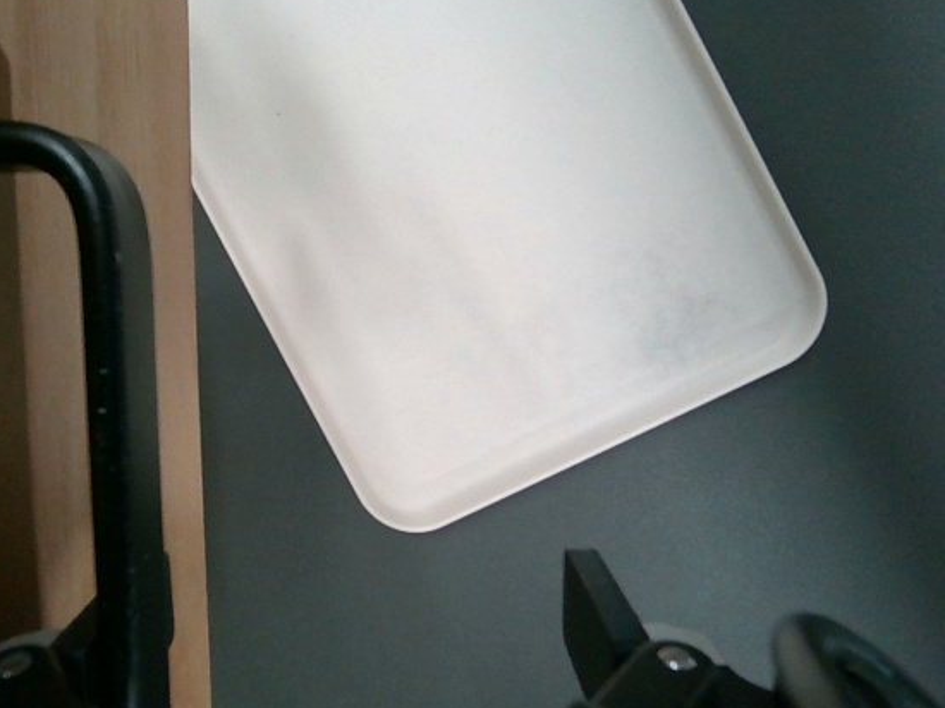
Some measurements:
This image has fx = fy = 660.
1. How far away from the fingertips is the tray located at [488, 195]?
The tray located at [488, 195] is 24.4 centimeters away.
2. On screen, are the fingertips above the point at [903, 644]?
Yes.
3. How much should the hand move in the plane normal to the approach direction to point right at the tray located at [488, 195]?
Go 5.4 centimeters right and 10.1 centimeters up.
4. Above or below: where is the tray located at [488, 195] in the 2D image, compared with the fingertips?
The tray located at [488, 195] appears above the fingertips in the 2D image.
